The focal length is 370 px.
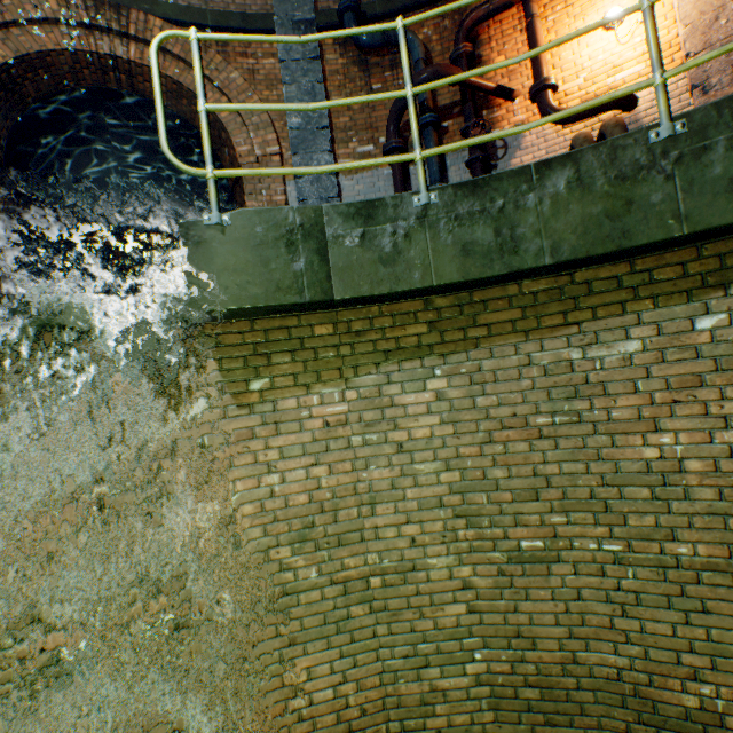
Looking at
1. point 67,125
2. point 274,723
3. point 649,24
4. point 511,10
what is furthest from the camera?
point 67,125

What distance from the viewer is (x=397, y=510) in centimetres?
287

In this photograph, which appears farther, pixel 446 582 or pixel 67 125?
pixel 67 125

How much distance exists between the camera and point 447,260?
2557 mm

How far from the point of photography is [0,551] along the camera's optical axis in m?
2.12

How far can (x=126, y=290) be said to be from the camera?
17953mm

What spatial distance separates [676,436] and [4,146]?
8.66 meters

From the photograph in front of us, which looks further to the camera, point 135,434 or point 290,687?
point 290,687

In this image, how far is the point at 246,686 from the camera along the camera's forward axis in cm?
263

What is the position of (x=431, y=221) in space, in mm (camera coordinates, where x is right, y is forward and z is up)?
(455, 2578, 1019)

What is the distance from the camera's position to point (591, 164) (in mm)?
2311

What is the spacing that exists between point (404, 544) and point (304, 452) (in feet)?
3.49

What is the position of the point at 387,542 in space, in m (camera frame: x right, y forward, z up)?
(0.17, 2.86, -1.37)

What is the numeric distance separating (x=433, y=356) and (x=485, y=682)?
2527mm

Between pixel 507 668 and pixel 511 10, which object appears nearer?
pixel 507 668

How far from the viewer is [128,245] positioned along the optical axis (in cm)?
1308

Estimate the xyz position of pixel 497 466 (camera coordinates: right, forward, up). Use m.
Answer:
(1.00, 2.80, -0.77)

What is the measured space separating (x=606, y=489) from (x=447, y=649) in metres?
1.71

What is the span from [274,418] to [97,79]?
679cm

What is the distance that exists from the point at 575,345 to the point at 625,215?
876mm

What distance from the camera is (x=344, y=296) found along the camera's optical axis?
8.53 feet

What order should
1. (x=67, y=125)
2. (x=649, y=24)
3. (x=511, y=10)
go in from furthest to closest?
(x=67, y=125), (x=511, y=10), (x=649, y=24)

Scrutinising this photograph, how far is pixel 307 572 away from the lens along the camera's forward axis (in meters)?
2.78
